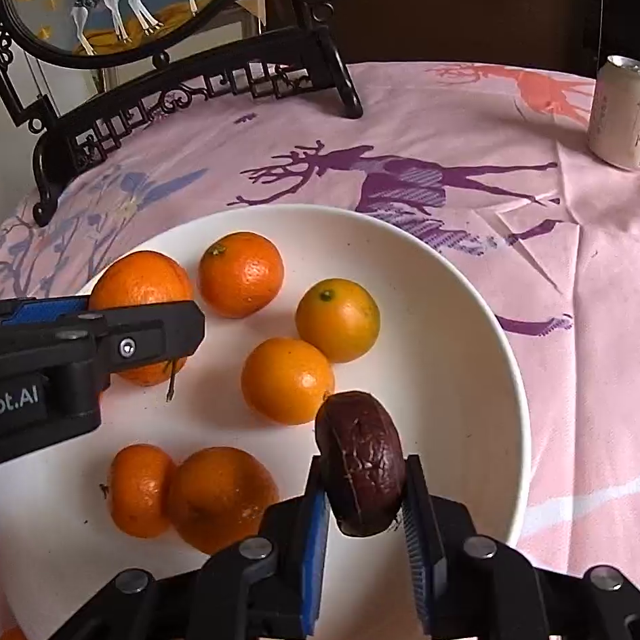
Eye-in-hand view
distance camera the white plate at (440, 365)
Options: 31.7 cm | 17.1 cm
17.1 cm

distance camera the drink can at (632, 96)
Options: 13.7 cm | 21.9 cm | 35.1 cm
21.9 cm

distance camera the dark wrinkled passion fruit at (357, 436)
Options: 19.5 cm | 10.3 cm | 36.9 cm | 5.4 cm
10.3 cm

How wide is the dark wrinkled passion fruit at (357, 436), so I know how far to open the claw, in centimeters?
2.1 cm

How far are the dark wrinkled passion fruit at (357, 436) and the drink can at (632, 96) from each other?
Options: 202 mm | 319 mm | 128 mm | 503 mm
319 mm

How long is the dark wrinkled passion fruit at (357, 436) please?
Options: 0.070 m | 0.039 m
0.039 m

